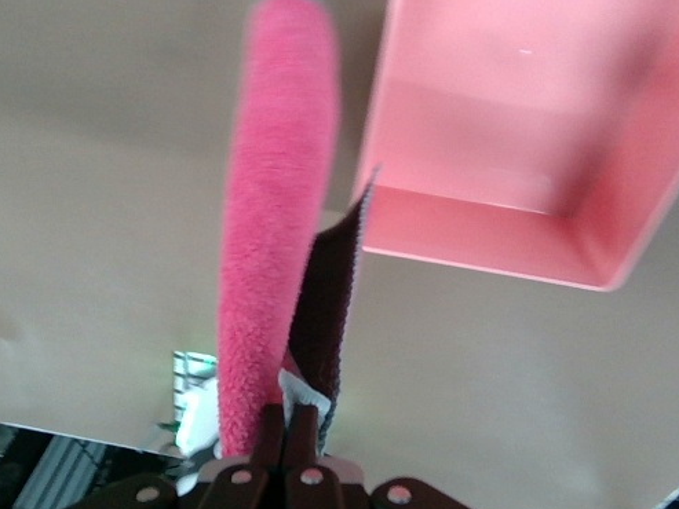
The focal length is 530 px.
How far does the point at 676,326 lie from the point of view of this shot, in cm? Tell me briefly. Its depth is about 62.2 cm.
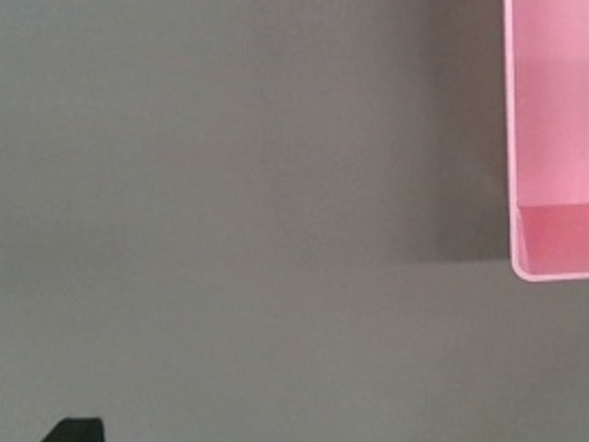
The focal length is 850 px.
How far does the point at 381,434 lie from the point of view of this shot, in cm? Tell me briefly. Its depth is about 69.3 cm.
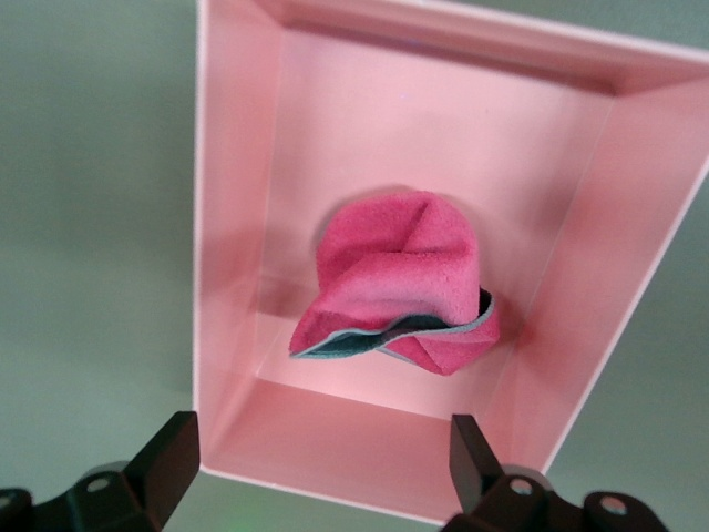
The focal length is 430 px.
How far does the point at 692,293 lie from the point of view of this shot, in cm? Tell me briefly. Its depth is about 32.2 cm.
